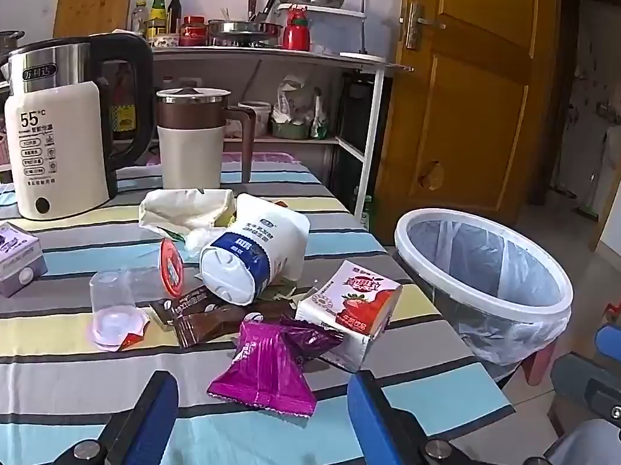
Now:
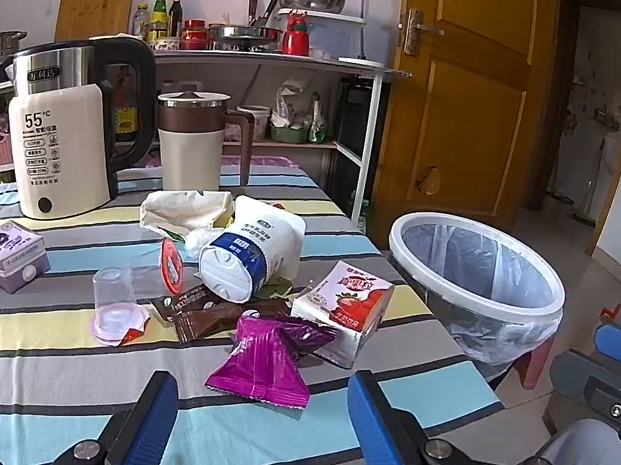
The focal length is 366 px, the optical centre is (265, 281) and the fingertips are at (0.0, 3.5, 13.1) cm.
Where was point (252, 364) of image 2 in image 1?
[255, 370]
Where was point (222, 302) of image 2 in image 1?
[224, 304]
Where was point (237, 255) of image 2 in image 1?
[239, 256]
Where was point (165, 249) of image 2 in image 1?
[165, 250]
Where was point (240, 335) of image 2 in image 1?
[242, 340]
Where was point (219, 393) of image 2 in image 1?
[221, 401]
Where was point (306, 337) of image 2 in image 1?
[312, 342]
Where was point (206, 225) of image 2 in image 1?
[207, 224]
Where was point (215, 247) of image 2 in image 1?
[216, 247]
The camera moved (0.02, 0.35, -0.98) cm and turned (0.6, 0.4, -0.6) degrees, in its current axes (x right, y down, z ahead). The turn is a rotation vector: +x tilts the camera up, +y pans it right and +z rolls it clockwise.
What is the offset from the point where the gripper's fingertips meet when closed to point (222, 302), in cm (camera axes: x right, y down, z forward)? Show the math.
In image 1: (224, 304)
Lens distortion: small
Without the rotation = (224, 304) rotated by (-0.6, -0.4, 0.6) degrees = (221, 307)
Parallax in y = 307 - 302 = 5 px, too small to triangulate
Depth by eye: about 27.6 cm
Right of the camera = (x - centre x) * depth / focal length = (222 - 265) * 27.6 / 366 = -3.2 cm
Down from the camera = (y - centre y) * depth / focal length = (302 - 281) * 27.6 / 366 = 1.6 cm
From the fingertips = (right, down, depth) - fingertips = (-3.2, 1.6, 27.6) - (0.0, 3.5, 13.1) = (-3.2, -1.9, 14.5) cm
Between the fingers? no
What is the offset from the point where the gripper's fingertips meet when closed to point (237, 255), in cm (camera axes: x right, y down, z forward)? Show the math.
In image 1: (239, 256)
Lens distortion: small
Without the rotation = (239, 256) rotated by (-0.6, -0.4, 0.6) degrees = (237, 260)
Parallax in y = 260 - 255 = 5 px, too small to triangulate
Depth by eye: about 24.1 cm
Right of the camera = (x - centre x) * depth / focal length = (237 - 265) * 24.1 / 366 = -1.8 cm
Down from the camera = (y - centre y) * depth / focal length = (255 - 281) * 24.1 / 366 = -1.7 cm
From the fingertips = (right, down, depth) - fingertips = (-1.8, -1.7, 24.1) - (0.0, 3.5, 13.1) = (-1.8, -5.2, 11.0) cm
Between the fingers? no
